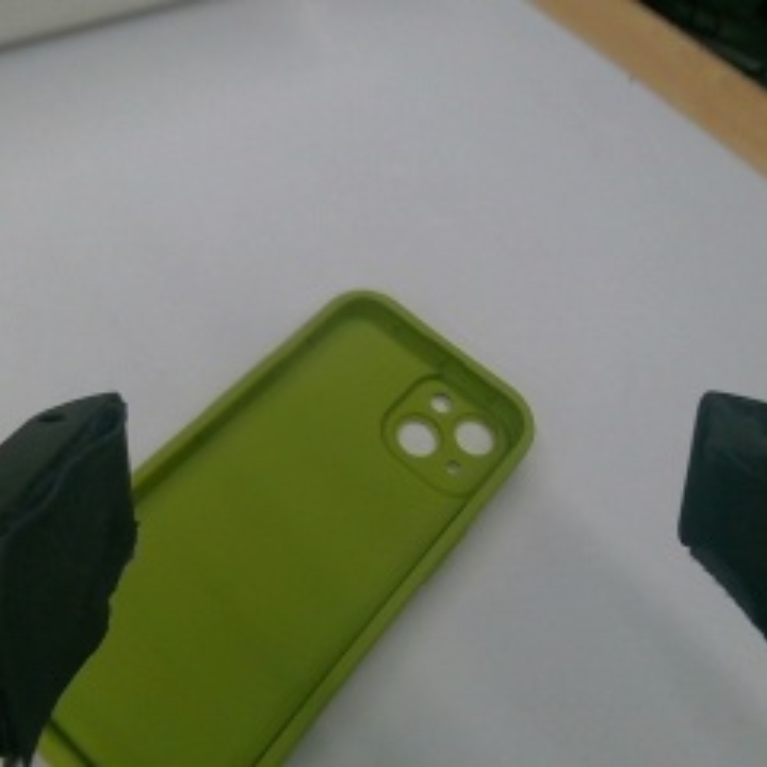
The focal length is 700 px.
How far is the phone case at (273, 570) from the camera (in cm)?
18.3
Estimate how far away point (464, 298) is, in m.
0.244
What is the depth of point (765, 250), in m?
0.280
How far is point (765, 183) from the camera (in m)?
0.303
